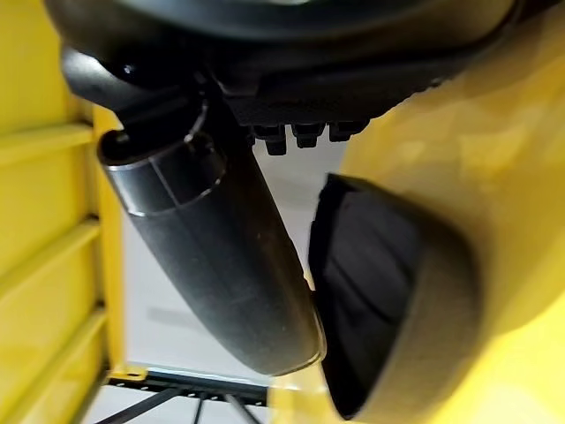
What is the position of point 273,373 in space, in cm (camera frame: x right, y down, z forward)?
(-0.3, 5.0, 8.7)

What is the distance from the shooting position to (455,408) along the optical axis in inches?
5.35

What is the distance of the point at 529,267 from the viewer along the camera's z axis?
115 millimetres

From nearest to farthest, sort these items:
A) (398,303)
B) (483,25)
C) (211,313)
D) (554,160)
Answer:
1. (483,25)
2. (211,313)
3. (554,160)
4. (398,303)

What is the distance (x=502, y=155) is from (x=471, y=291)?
0.241 ft

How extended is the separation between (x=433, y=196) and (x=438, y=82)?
148 mm

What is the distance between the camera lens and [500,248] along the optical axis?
5.06 inches

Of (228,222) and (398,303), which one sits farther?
(398,303)

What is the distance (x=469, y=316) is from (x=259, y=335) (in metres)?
0.102

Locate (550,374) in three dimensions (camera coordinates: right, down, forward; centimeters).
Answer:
(10.4, 5.9, 10.0)

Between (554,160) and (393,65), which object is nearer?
(393,65)

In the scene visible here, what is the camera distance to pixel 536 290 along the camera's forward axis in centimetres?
11.1

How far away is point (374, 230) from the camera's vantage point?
0.190 metres

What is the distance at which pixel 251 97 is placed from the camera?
5.7cm

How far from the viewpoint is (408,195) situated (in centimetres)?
20.2

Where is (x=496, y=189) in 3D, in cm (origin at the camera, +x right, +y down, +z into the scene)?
(11.1, -1.6, 13.8)

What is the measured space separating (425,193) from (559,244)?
9.0 centimetres

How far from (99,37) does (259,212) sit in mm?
40

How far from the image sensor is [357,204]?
0.221m

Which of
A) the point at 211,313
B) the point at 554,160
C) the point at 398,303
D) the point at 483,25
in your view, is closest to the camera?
the point at 483,25

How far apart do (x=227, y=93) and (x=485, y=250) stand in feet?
0.486

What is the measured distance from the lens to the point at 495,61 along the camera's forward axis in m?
0.141

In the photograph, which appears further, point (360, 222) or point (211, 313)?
point (360, 222)
